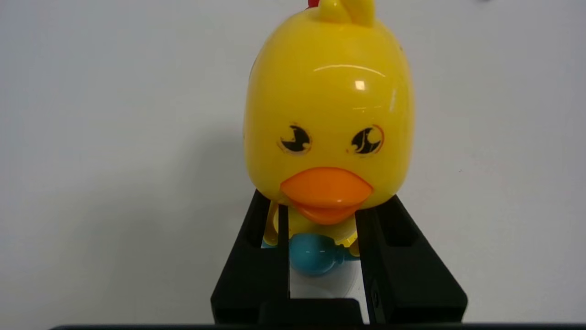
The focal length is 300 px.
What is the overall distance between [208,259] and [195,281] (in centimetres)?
1.3

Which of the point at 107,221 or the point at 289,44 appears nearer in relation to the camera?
the point at 289,44

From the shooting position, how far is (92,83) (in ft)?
0.723

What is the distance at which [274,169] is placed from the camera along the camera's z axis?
0.278 ft

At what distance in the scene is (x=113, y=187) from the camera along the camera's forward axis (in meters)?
0.182

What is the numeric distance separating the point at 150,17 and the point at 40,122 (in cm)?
12.1

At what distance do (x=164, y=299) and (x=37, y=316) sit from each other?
0.065 metres

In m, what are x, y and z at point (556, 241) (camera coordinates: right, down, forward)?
(0.143, 0.040, 0.158)

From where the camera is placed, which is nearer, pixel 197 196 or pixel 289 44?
pixel 289 44

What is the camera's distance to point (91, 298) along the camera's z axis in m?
0.154

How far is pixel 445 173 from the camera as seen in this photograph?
0.177 meters

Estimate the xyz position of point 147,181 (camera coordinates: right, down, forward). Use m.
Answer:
(-0.090, 0.009, 0.183)

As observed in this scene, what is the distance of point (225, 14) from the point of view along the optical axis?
249 mm

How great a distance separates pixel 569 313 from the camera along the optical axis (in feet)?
0.468

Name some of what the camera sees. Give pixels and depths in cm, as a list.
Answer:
- toy (329, 119): 7.6 cm

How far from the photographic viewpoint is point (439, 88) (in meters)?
0.206

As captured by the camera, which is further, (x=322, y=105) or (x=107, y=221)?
(x=107, y=221)

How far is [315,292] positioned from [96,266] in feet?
0.396
